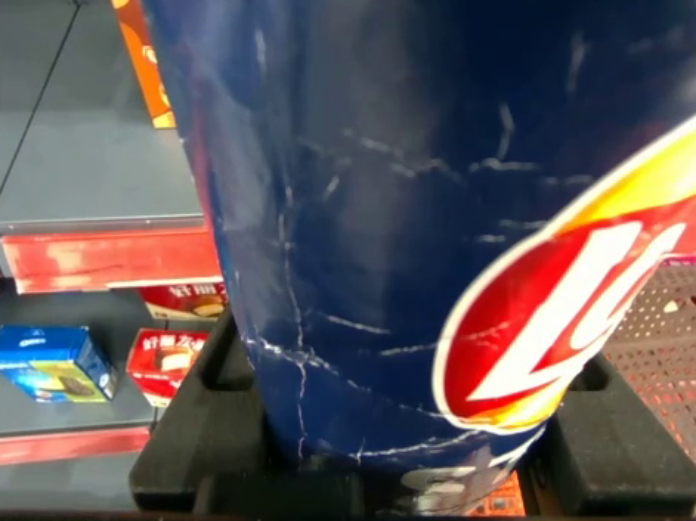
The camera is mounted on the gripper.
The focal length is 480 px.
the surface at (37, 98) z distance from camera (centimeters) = 38.1
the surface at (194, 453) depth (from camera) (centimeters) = 7.3
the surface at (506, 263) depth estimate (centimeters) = 4.7
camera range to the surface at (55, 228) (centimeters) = 31.2
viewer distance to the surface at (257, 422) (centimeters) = 7.8
